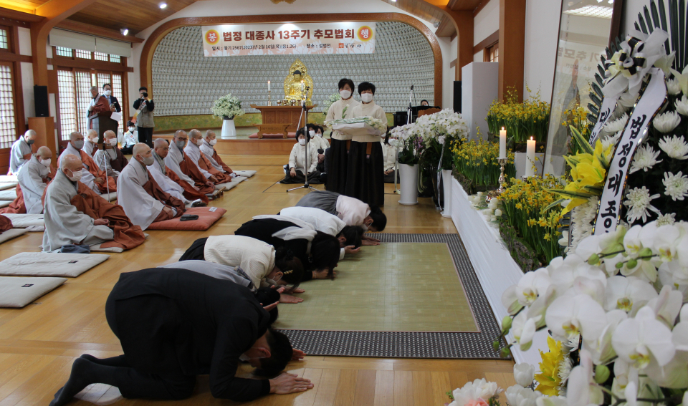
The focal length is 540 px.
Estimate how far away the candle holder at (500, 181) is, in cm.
350.8
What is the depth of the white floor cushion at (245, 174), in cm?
918.8
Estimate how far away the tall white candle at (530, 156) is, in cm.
301.0
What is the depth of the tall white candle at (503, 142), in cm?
344.5
